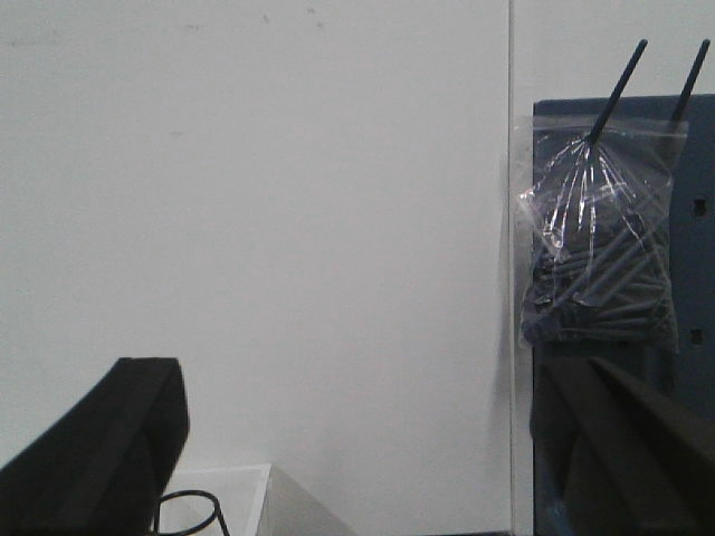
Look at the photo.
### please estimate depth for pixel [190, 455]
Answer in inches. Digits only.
28.0

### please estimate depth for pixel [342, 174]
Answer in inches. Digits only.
26.8

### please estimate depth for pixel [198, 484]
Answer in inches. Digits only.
27.5

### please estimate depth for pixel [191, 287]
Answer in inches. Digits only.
27.0

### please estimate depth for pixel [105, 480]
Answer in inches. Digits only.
3.0

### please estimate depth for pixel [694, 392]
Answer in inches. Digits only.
27.8

